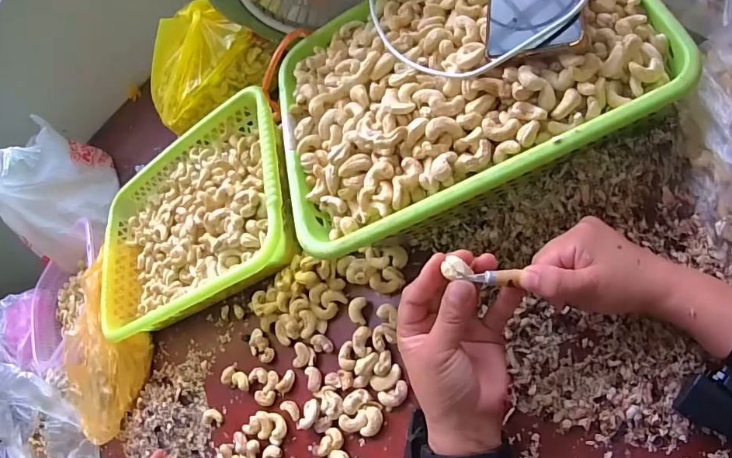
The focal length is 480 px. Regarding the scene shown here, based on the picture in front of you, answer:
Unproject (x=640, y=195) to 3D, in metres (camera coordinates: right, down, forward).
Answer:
(0.204, -0.027, 0.314)

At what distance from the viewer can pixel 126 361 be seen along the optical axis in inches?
22.80

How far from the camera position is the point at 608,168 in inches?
12.81

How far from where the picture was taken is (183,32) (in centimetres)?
60.5

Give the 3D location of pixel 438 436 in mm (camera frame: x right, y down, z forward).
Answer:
(48, 139, 298)

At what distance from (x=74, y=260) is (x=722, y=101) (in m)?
0.94

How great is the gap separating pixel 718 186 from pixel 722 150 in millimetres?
29

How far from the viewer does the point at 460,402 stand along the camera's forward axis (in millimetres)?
292

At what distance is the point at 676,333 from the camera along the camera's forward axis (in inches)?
11.36

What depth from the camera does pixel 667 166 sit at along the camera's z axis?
0.30m

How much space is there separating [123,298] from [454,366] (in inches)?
19.51

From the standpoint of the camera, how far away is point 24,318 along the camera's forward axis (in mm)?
742

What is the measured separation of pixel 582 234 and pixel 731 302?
112mm

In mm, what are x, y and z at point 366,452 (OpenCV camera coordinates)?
(-1, 201, 399)

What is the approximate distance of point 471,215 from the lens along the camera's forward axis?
16.23 inches

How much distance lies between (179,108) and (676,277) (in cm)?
62.6

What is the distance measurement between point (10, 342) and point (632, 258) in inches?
41.61

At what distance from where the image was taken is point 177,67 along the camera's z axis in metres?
0.61
